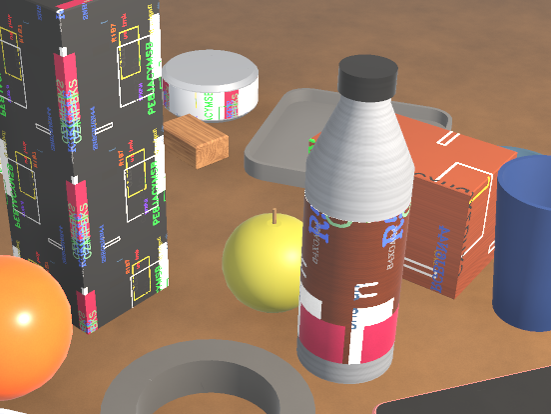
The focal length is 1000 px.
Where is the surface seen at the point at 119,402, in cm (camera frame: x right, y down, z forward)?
(-8.3, 10.3, 52.8)

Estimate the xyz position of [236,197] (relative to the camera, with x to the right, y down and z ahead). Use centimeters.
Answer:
(-3.0, -0.7, 75.6)

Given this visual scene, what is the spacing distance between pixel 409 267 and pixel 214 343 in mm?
159

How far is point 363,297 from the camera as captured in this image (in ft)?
1.80

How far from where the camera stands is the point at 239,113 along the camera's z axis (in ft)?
2.82

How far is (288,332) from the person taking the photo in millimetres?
621

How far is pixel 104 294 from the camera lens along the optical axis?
61.0 centimetres

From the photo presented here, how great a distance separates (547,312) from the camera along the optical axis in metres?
0.62

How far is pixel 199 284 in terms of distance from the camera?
2.167 feet

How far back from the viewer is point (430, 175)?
0.63m

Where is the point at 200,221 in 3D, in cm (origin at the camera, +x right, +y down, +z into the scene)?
(-5.5, 1.0, 72.6)

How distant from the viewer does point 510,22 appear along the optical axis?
3.545 ft

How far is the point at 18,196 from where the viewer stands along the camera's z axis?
601 mm
